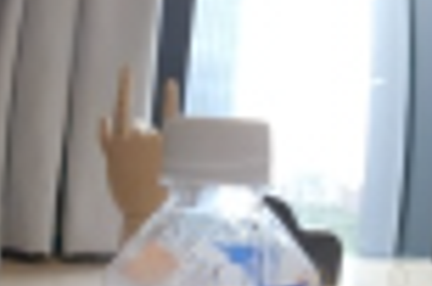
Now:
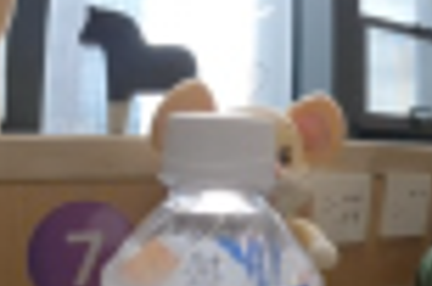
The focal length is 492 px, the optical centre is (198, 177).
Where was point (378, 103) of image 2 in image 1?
out of view
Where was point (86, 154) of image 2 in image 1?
out of view
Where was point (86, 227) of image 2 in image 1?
out of view
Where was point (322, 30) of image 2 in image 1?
out of view
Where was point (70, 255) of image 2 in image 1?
out of view
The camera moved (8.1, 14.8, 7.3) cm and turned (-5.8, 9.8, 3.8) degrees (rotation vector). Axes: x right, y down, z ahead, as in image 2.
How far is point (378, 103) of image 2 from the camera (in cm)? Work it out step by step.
In image 1: out of view, so can't triangulate
Estimated depth ≈ 129.2 cm
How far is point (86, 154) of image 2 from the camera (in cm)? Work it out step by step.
In image 1: out of view, so can't triangulate
Estimated depth ≈ 46.4 cm
